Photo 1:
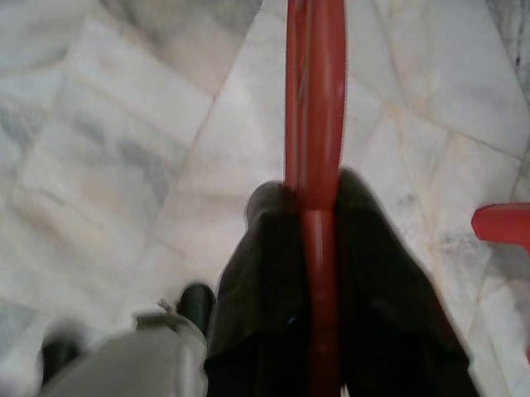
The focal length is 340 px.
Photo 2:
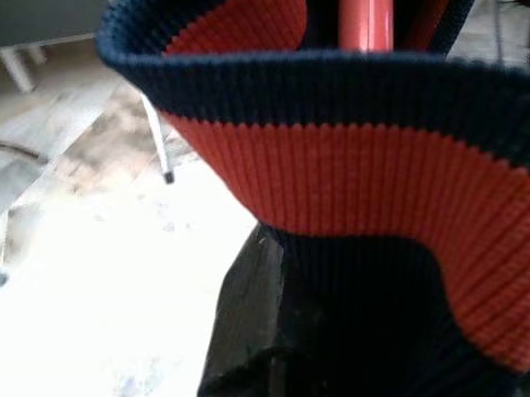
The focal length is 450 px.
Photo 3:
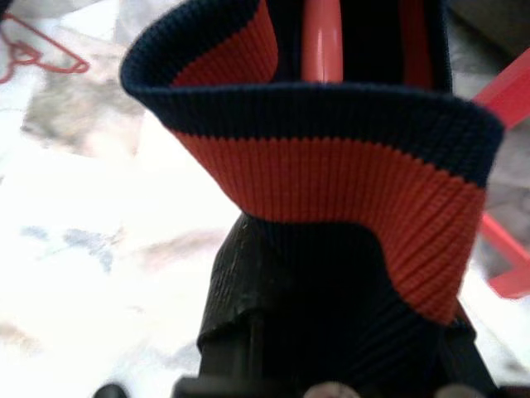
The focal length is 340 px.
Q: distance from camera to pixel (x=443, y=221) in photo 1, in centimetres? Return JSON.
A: {"result_cm": 67.6}
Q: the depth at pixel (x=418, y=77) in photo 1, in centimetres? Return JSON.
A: {"result_cm": 70.3}
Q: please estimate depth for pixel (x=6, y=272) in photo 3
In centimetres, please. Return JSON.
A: {"result_cm": 68.6}
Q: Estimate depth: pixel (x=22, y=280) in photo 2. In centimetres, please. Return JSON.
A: {"result_cm": 107.5}
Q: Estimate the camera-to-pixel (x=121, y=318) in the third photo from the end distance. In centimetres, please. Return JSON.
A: {"result_cm": 60.9}
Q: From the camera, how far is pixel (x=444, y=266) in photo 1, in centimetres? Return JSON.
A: {"result_cm": 66.9}
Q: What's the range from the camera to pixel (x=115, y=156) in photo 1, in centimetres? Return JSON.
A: {"result_cm": 63.9}
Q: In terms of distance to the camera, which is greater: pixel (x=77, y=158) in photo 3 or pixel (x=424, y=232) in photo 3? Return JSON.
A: {"result": "pixel (x=77, y=158) in photo 3"}
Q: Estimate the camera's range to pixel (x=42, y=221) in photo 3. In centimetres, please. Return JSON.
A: {"result_cm": 72.2}
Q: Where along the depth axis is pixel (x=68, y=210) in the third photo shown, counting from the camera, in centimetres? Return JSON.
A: {"result_cm": 73.0}
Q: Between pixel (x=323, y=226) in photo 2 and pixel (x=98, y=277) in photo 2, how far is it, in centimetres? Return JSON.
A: {"result_cm": 108.4}
